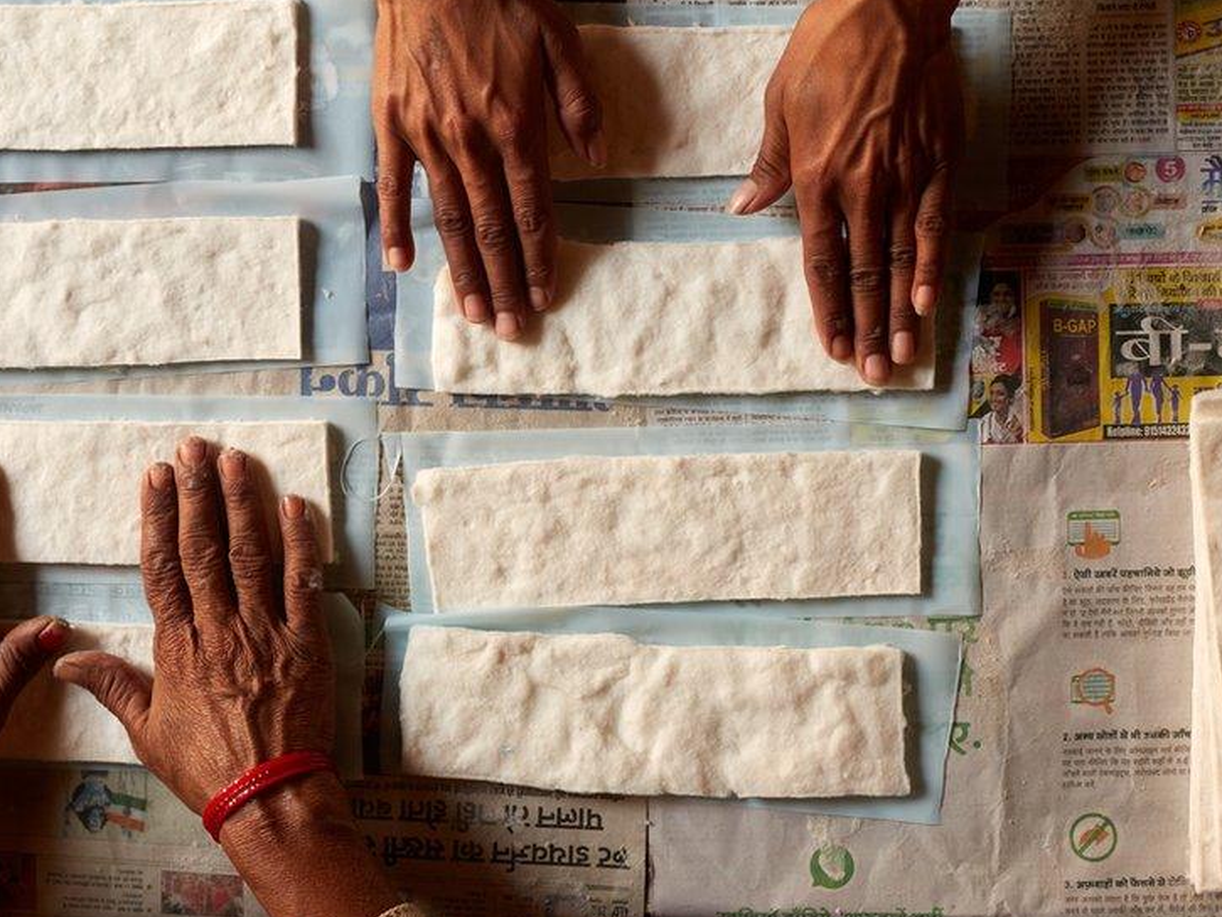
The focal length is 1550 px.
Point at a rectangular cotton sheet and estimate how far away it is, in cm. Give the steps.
Pixel: (675, 531)
Opposite edges: (427, 536), (917, 521)
Size in the image = √((917 − 427)² + (536 − 521)²) = 490 px
Actual size ≈ 23.2 cm
Depth = focal length × actual size / size in the image = 1550 × 23.2 / 490 = 73.4 cm
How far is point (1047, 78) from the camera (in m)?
0.744
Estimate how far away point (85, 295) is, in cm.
74.1
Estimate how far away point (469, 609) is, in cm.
73.7
